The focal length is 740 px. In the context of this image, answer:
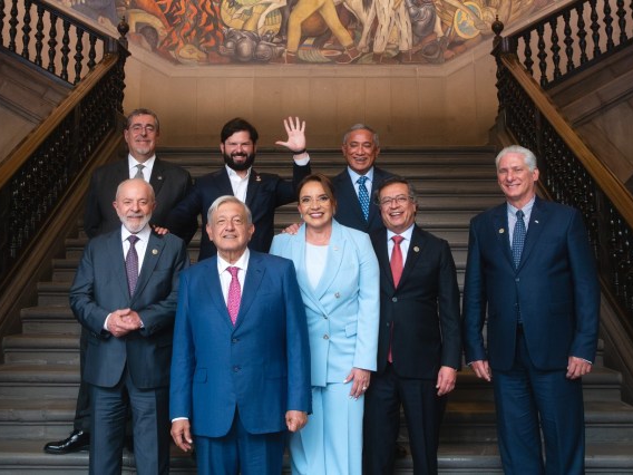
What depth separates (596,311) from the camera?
9.29 ft

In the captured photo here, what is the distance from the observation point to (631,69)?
6827 millimetres

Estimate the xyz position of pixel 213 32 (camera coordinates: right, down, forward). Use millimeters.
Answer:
(-1362, -2702, 9740)

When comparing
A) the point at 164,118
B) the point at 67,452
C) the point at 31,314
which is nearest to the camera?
the point at 67,452

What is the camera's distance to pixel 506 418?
2932 mm

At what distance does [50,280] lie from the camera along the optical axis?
16.2ft

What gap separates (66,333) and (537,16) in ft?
23.8

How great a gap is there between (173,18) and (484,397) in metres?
7.36

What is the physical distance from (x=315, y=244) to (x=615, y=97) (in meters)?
4.91

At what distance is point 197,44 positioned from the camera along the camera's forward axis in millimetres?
9770

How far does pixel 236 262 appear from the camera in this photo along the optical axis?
109 inches

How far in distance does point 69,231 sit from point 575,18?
21.3ft

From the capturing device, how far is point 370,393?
296cm

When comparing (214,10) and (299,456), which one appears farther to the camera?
(214,10)

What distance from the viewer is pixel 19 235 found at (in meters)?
4.85

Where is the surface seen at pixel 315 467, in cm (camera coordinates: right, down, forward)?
(0, 87, 280)

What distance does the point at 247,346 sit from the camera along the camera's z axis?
2660 mm

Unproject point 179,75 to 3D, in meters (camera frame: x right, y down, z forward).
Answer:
(-1.81, -2.15, 9.78)

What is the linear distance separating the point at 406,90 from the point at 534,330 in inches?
285

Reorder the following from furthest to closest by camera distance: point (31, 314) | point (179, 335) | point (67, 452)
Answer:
point (31, 314), point (67, 452), point (179, 335)

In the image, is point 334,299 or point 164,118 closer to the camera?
point 334,299

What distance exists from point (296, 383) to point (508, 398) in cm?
88

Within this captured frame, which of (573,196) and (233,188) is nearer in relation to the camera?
(233,188)
